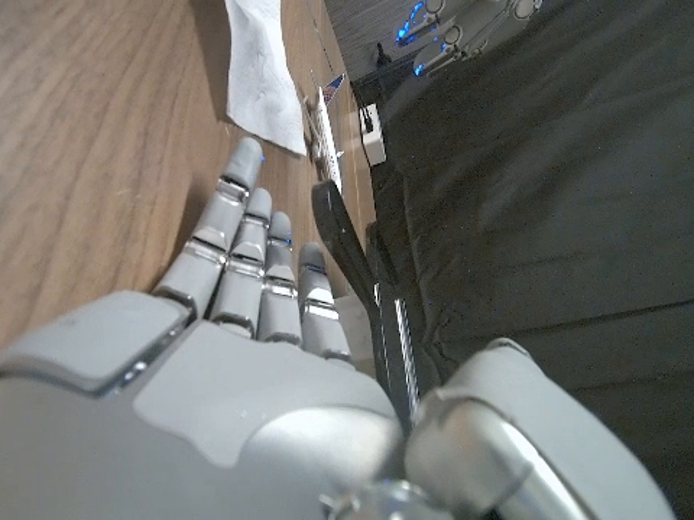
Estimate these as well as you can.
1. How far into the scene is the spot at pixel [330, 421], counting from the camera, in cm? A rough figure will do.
6 centimetres
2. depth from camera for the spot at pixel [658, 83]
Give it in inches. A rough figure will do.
27 inches
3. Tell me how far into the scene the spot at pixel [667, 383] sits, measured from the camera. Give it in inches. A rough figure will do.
19 inches
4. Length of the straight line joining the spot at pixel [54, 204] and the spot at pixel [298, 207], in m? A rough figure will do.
0.21 metres
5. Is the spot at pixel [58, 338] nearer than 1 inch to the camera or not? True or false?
false
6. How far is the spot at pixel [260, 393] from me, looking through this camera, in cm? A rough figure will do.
6 centimetres
